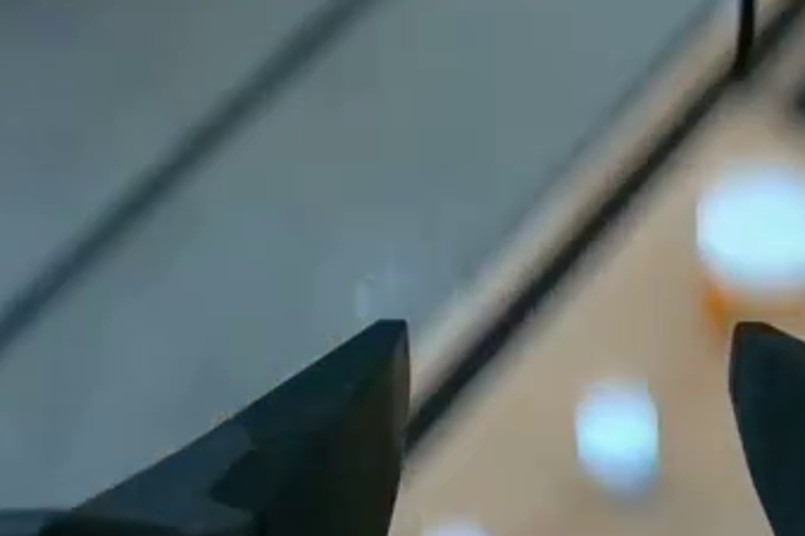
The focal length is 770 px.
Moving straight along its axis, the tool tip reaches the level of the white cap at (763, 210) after 6.1 in.
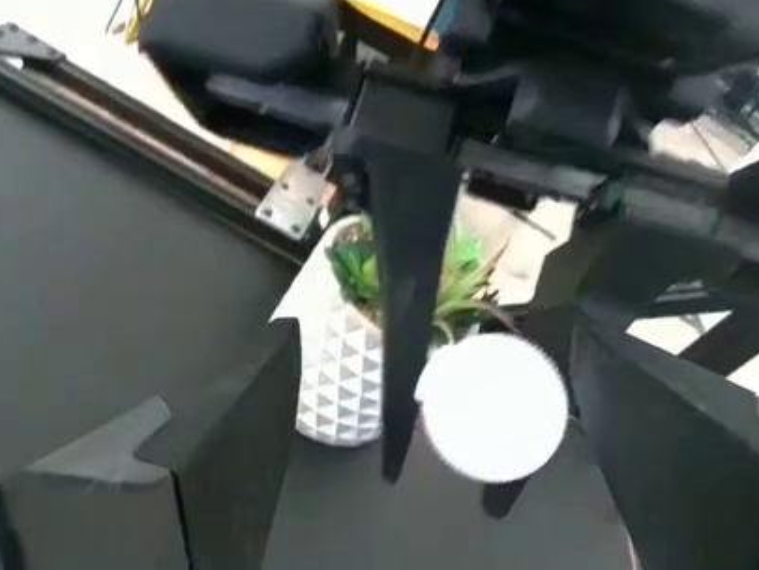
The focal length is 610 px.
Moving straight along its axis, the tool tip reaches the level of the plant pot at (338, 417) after 10.3 in.
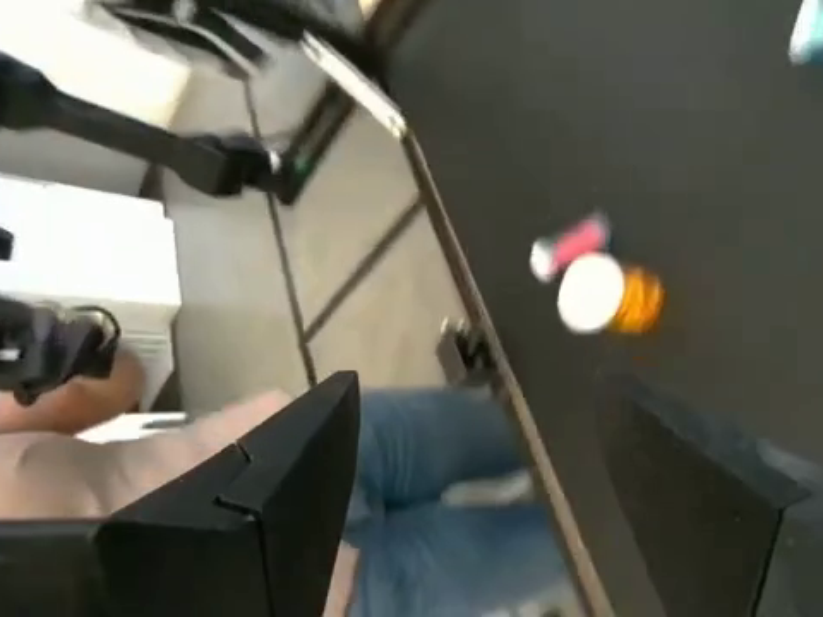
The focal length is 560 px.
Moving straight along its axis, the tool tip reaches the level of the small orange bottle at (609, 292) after 9.7 in.
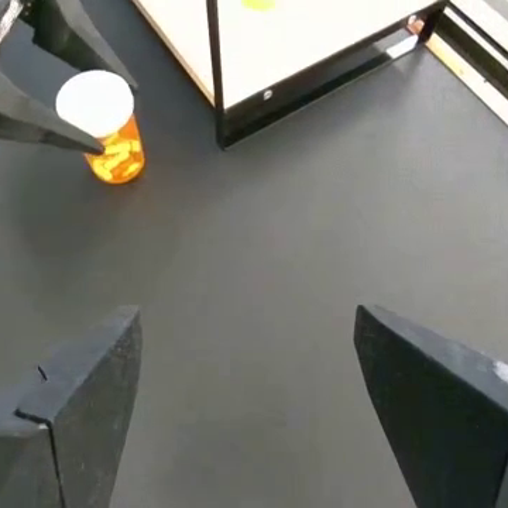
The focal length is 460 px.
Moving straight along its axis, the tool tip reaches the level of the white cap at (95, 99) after 7.9 in.
